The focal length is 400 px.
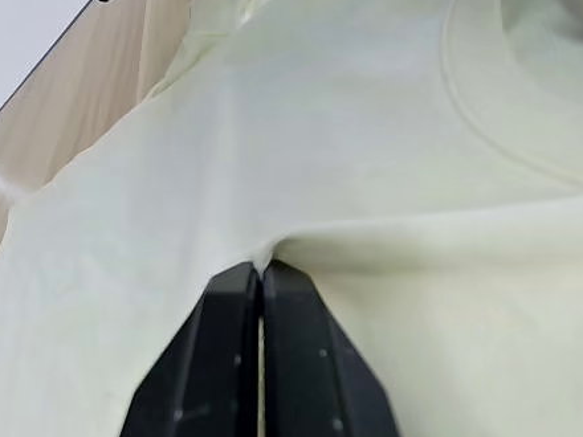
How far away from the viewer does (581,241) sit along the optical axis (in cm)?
8.6

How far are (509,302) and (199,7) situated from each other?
28.3 cm

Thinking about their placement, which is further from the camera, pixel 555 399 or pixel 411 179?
pixel 411 179

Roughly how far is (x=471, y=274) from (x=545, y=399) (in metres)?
0.027

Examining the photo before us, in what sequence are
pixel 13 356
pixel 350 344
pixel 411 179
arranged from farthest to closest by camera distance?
pixel 13 356 > pixel 411 179 > pixel 350 344

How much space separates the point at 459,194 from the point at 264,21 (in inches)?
6.24

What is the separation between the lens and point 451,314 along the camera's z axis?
91mm

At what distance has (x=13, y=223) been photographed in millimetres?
310

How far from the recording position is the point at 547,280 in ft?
0.283

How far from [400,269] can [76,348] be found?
5.79 inches

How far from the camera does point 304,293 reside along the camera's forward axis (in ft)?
0.260

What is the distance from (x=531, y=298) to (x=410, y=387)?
31 mm

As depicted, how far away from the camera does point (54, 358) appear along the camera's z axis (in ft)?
0.574

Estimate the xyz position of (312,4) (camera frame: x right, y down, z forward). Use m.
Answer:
(0.009, -0.102, 0.195)

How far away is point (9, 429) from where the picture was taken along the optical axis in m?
0.171

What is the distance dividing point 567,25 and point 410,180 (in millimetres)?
59

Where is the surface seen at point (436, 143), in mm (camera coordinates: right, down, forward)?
(39, -20, 114)

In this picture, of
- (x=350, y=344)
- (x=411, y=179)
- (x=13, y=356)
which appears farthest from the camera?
(x=13, y=356)

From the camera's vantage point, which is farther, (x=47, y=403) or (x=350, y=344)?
(x=47, y=403)

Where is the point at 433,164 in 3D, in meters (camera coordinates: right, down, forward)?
(0.037, -0.014, 0.111)

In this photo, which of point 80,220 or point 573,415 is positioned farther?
point 80,220

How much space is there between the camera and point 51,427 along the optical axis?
15.8cm

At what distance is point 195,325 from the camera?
0.227 ft
